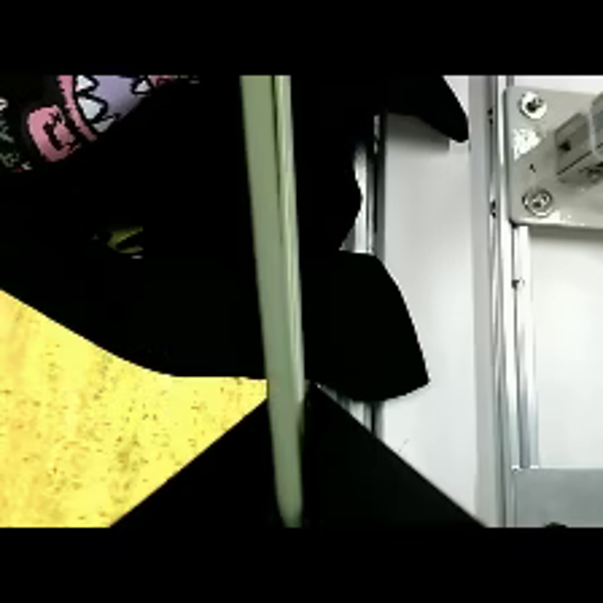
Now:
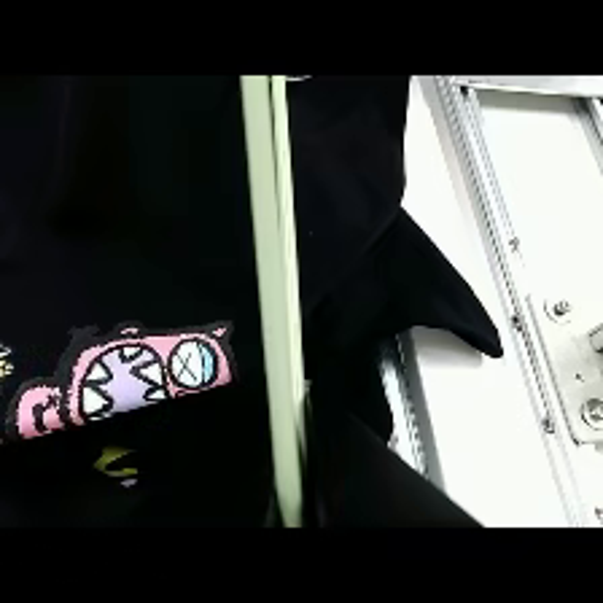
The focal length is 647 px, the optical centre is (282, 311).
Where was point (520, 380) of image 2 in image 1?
[481, 167]
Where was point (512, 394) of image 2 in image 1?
[469, 178]
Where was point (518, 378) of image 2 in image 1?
[478, 165]
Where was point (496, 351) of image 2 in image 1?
[462, 137]
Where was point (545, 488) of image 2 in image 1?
[475, 259]
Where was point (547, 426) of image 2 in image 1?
[493, 208]
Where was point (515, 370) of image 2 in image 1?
[478, 157]
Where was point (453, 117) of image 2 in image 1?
out of view
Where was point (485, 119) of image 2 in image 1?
out of view
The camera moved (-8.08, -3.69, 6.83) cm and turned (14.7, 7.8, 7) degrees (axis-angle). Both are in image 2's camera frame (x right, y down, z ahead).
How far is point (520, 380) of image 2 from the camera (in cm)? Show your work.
Same point in image 1: (481, 167)
Lens distortion: small
With the camera's turn undone = (481, 167) rotated by (-14.7, -7.8, -7) degrees = (376, 320)
Shift in x = 376 − 520 = -144 px
Pixels from centre = 376 − 282 = 94 px
Depth = (focal length × move right − pixels from centre × move ahead) / shift = (647 × (-8.08) − 94 × 6.83) / (-144) = (-5227.76 − 642.02) / (-144) = -5869.78 / (-144) = 40.8 cm
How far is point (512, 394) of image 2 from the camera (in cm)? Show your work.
Same point in image 1: (469, 178)
Lens distortion: small
With the camera's turn undone = (469, 178) rotated by (-14.7, -7.8, -7) degrees = (367, 332)
Shift in x = 367 − 512 = -145 px
Pixels from centre = 367 − 282 = 85 px
Depth = (focal length × move right − pixels from centre × move ahead) / shift = (647 × (-8.08) − 85 × 6.83) / (-145) = (-5227.76 − 580.55) / (-145) = -5808.31 / (-145) = 40.1 cm
